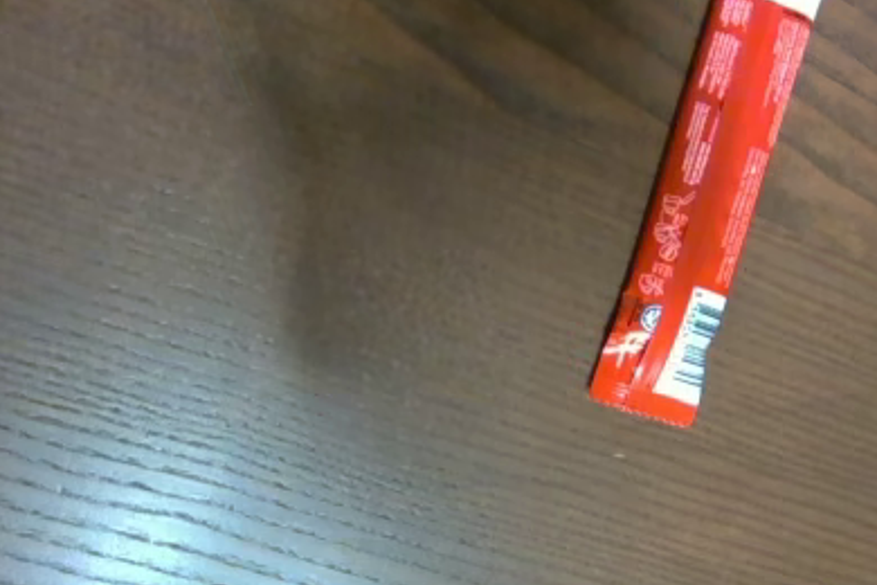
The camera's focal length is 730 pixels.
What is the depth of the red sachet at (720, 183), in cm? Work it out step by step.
Physical size: about 3.1 cm
Opposite edges: (659, 165), (760, 196)
Size in the image = sqrt((760 - 659)^2 + (196 - 165)^2) = 106 px
Depth = focal length * physical size / size in the image = 730 * 3.1 / 106 = 21.3 cm
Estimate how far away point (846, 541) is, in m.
0.25
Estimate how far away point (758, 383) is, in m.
0.23
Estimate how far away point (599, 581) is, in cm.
22.9
